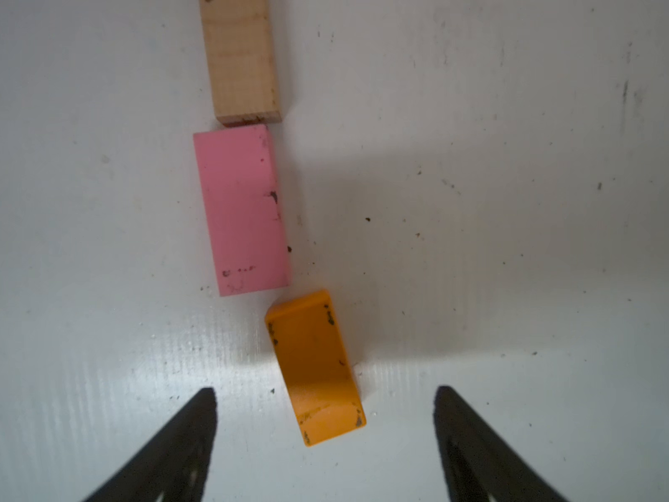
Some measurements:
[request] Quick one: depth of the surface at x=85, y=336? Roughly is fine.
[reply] 12 centimeters
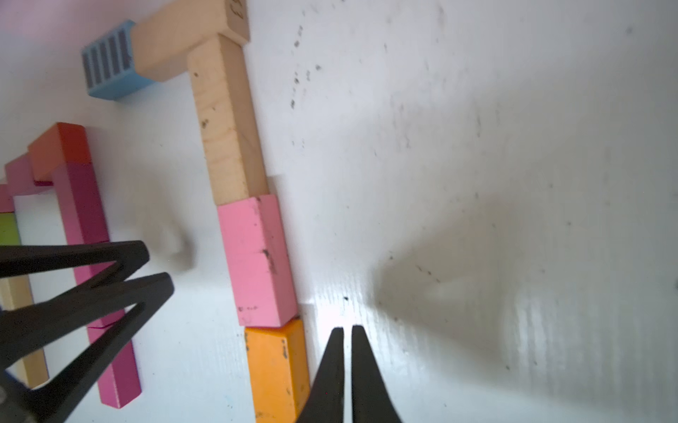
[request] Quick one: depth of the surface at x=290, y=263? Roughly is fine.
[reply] 13 centimeters
